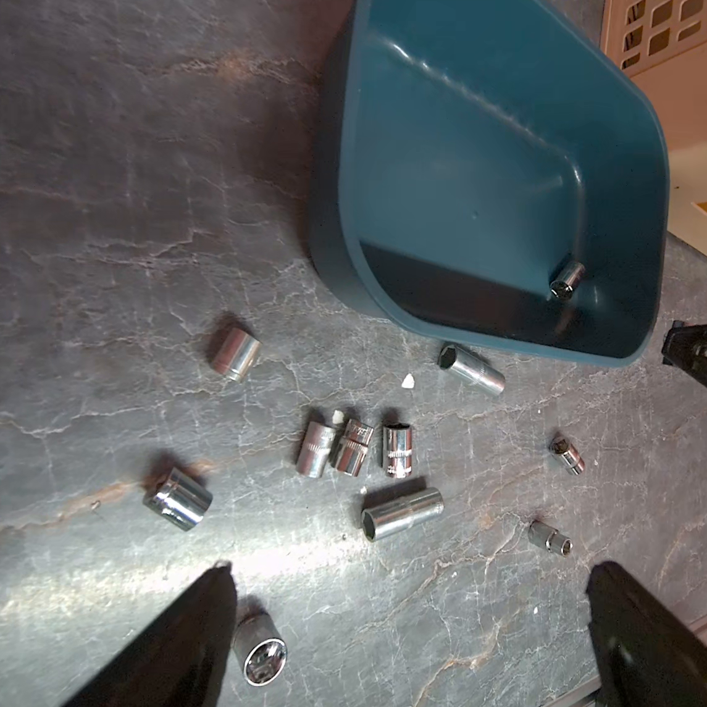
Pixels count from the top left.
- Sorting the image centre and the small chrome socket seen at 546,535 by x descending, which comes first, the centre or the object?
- The object.
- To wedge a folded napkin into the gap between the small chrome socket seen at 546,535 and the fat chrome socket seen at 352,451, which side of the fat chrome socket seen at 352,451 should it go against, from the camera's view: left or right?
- Right.
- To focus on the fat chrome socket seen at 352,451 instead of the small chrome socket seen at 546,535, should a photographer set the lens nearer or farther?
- Nearer.
